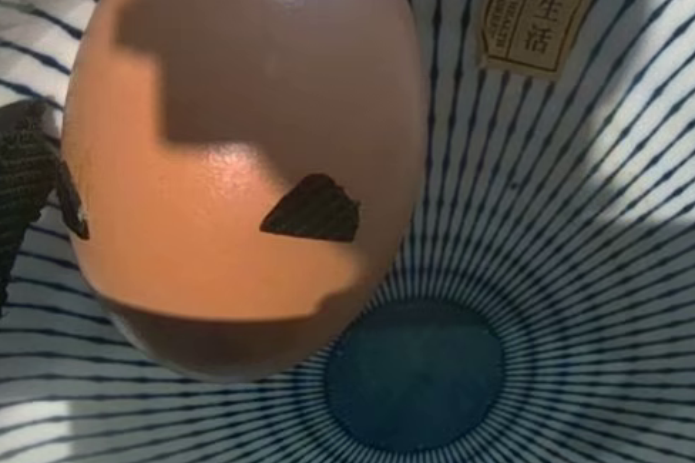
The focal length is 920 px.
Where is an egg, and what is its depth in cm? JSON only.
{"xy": [245, 93], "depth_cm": 9.5}
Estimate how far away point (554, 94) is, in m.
0.142
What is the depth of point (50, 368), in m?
0.149
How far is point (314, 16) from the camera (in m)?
0.097
